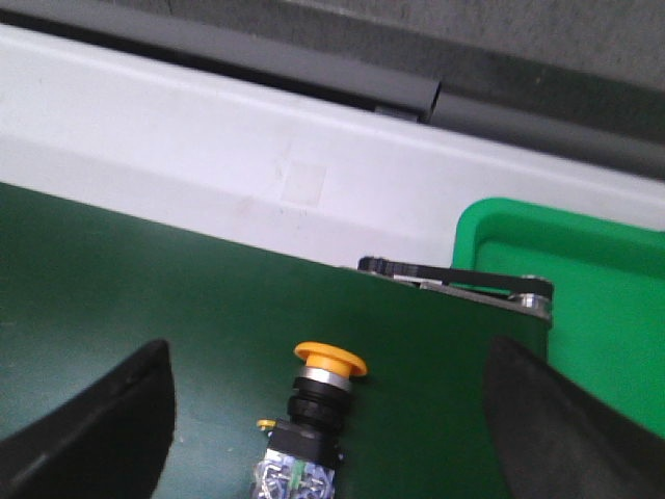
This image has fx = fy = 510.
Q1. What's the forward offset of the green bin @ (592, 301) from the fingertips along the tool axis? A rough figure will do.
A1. 0.23 m

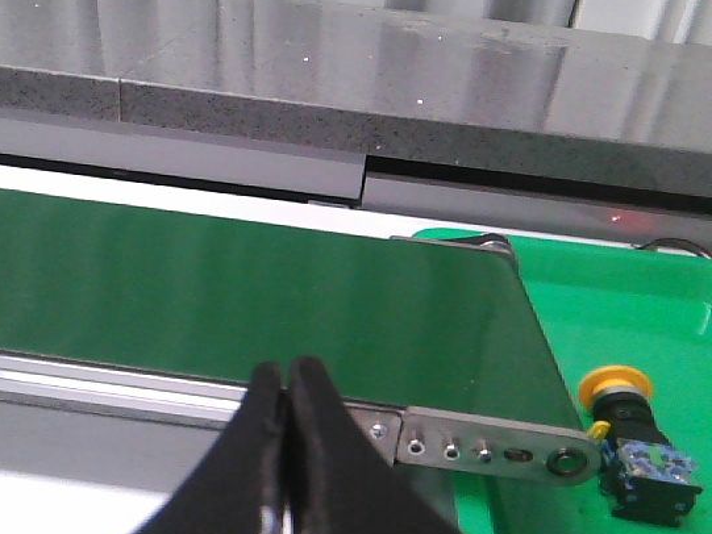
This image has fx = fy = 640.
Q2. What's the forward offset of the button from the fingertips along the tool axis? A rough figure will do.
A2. 0.15 m

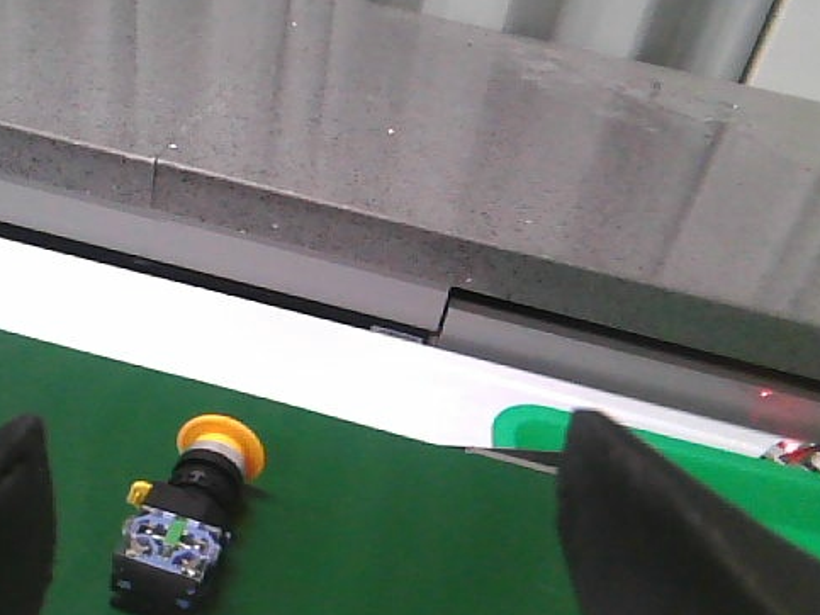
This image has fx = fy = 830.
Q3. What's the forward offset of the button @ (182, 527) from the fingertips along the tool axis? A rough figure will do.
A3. 0.15 m

